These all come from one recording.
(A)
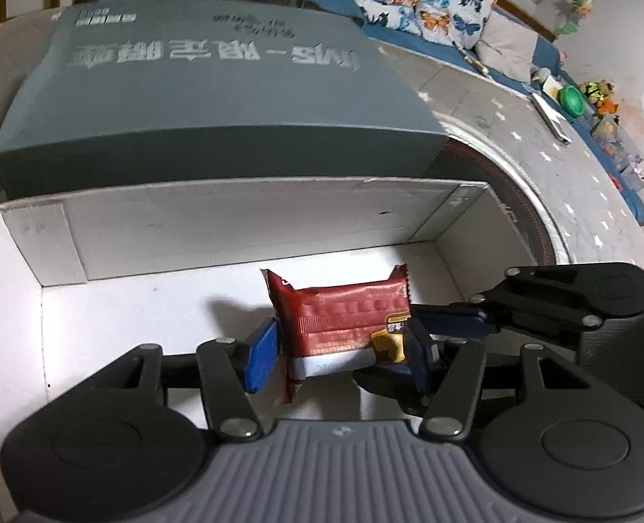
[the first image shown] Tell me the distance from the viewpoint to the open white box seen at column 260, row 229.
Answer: 174 mm.
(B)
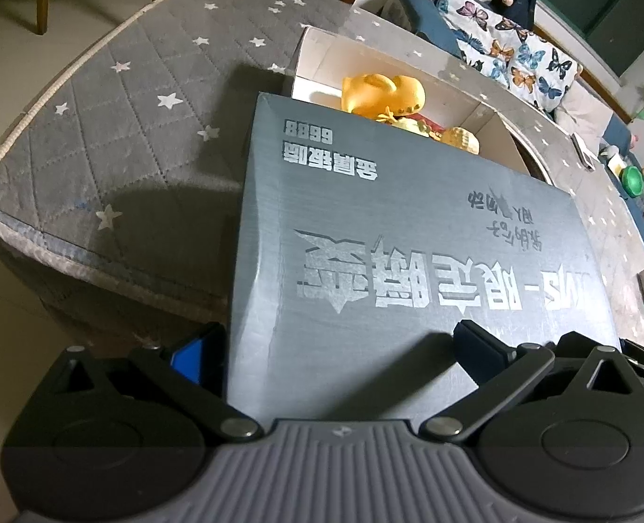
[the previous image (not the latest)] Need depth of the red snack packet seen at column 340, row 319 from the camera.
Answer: 154 mm.
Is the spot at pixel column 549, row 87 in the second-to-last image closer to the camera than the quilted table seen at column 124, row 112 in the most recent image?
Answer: No.
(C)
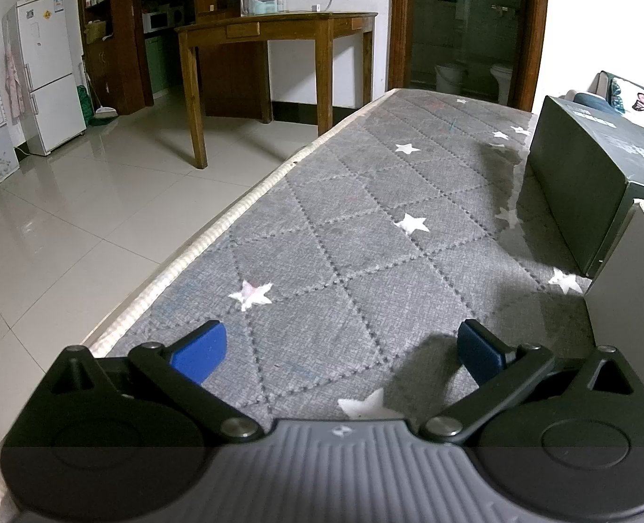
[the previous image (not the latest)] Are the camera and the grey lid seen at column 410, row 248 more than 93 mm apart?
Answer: Yes.
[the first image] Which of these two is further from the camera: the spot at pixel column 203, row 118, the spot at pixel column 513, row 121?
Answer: The spot at pixel column 513, row 121.
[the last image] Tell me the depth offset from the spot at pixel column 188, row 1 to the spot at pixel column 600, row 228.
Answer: -2769 mm.
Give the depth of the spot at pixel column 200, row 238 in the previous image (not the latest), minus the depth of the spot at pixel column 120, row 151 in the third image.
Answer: -1849 mm.
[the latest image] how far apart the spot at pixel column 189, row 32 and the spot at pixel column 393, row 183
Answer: 1564 mm.
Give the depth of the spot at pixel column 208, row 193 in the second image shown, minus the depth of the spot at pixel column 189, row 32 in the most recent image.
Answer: -1022 mm.
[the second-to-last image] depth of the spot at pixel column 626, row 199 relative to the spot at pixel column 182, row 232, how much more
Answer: 1589 mm.
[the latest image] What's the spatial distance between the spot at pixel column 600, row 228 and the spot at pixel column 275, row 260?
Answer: 200 mm.
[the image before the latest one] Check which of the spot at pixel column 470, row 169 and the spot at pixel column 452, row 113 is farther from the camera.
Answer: The spot at pixel column 452, row 113.
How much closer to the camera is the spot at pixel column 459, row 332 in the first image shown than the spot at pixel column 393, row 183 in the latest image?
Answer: 96 mm.
